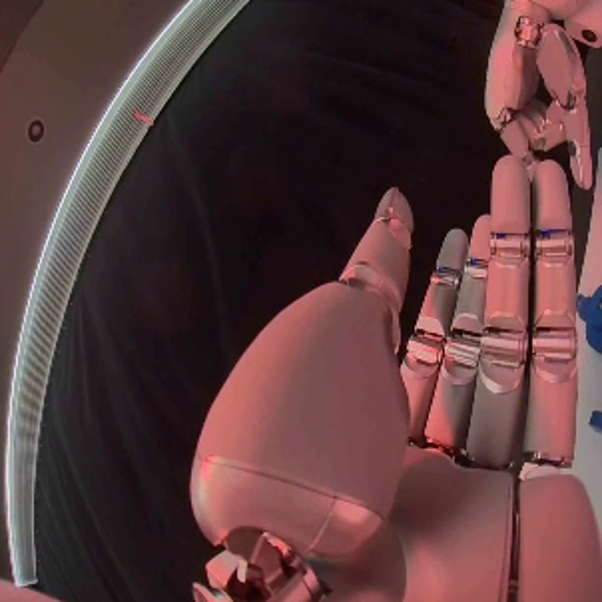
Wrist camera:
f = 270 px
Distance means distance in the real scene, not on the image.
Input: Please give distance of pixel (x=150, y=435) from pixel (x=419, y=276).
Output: about 0.867 meters
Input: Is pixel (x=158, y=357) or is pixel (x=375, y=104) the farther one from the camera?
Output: pixel (x=158, y=357)
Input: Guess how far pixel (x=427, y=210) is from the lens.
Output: about 0.555 meters
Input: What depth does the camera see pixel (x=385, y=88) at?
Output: about 0.664 meters
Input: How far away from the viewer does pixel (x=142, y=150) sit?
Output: about 1.124 meters
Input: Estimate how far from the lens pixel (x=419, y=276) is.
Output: about 0.538 meters
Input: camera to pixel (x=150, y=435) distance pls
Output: about 0.777 meters
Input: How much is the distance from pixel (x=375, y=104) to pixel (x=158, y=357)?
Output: about 0.892 meters
